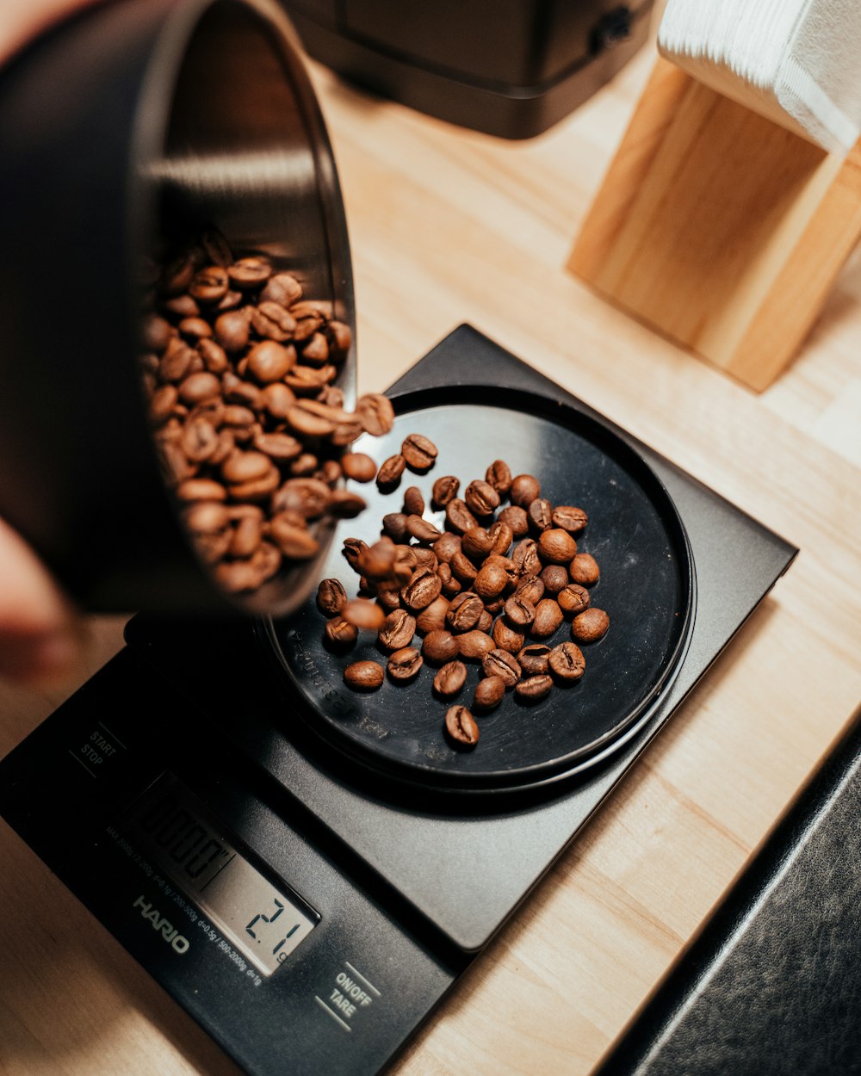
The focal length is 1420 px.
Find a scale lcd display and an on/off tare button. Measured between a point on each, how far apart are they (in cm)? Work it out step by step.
Scale lcd display: pixel (215, 873), depth ≈ 36.4 cm
On/off tare button: pixel (348, 995), depth ≈ 34.8 cm
Difference in the image plane ≈ 4.4 cm
Depth difference = 36.4 − 34.8 = 1.6 cm
Distance = √(difference in the image plane² + depth difference²) = √(4.4² + 1.6²) = 4.7 cm
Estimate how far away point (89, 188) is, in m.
0.274
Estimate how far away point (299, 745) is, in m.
0.367
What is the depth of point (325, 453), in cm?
34.9
